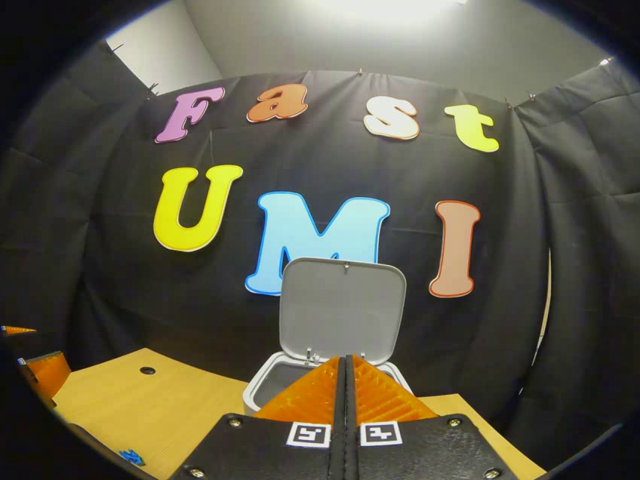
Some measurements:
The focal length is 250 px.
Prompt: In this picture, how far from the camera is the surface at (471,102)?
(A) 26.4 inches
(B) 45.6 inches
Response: A

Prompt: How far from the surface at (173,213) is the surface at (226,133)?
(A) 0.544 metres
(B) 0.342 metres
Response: B

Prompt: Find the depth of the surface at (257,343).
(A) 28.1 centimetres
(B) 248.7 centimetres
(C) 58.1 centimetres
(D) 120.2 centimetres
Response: C

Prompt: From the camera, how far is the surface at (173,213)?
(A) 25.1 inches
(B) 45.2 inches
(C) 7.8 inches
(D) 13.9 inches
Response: A

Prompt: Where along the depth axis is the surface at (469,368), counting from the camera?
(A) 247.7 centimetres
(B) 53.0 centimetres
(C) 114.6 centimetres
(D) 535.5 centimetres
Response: B

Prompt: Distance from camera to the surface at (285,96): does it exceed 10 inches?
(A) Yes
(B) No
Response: A

